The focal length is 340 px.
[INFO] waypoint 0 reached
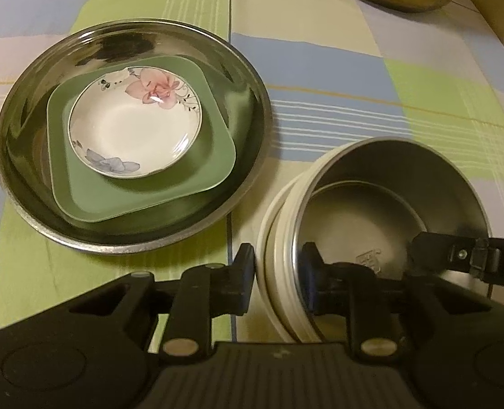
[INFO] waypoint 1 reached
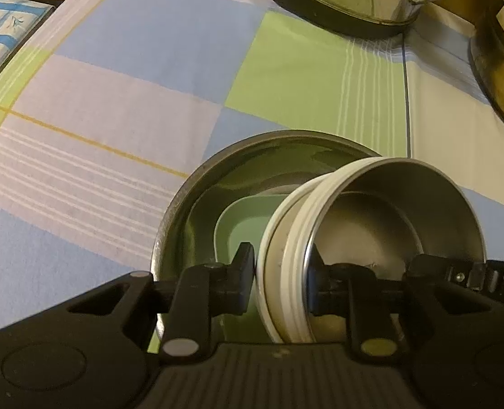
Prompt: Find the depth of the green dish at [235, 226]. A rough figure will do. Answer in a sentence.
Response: The distance between the lens and the green dish at [235, 226] is 22 centimeters.

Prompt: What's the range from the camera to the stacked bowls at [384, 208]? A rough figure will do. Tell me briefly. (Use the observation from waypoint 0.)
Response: The depth of the stacked bowls at [384, 208] is 19 centimeters.

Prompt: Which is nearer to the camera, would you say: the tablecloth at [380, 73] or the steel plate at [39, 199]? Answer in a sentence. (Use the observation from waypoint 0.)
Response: Of the tablecloth at [380, 73] and the steel plate at [39, 199], the one in front from the camera's view is the steel plate.

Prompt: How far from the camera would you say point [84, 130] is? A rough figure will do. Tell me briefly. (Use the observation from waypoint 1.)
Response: The range from the camera to point [84, 130] is 24 centimeters.

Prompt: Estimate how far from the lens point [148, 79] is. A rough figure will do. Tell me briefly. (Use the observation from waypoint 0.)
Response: In camera coordinates, point [148, 79] has a depth of 26 centimeters.

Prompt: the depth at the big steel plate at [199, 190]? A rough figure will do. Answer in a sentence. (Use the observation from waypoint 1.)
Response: Looking through the camera, the big steel plate at [199, 190] is about 21 centimeters away.

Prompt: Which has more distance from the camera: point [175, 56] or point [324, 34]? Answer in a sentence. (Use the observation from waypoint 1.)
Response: Looking at point [324, 34] and point [175, 56], the one further back is point [324, 34].

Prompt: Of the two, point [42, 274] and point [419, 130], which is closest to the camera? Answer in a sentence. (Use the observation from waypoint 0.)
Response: Comparing how far point [42, 274] and point [419, 130] are from the camera, the nearer is point [42, 274].

